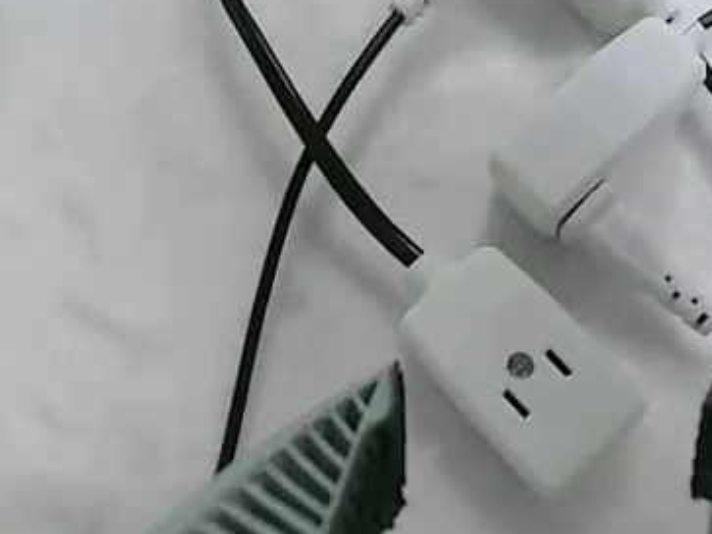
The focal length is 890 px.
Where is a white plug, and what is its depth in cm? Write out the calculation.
Pixel: (640, 81)
Endpoints: (514, 206), (682, 38)
Span in the image = √((682 − 514)² + (206 − 38)²) = 238 px
Actual span ≈ 5.1 cm
Distance from the camera = focal length × actual span ÷ span in the image = 890 × 5.1 ÷ 238 = 19.1 cm
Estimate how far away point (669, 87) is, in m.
0.193
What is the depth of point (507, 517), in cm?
19.2
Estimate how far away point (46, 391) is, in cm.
20.4
